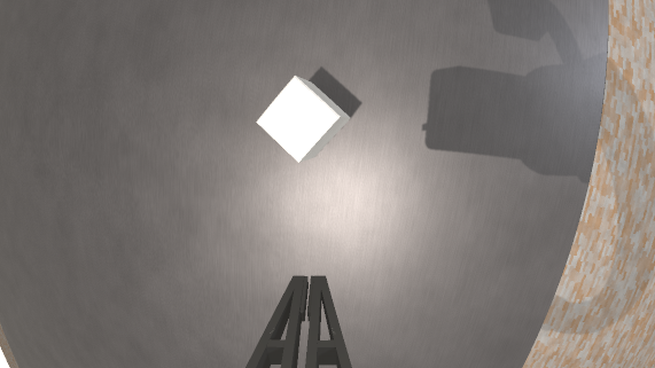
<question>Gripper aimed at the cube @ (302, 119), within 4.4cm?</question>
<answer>yes</answer>
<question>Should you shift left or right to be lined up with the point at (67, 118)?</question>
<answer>left</answer>
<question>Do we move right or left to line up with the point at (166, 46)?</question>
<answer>left</answer>
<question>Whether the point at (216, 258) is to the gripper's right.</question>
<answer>no</answer>
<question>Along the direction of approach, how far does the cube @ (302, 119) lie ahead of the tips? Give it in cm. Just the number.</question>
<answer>14.5</answer>
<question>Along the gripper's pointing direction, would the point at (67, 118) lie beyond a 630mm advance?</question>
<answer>no</answer>
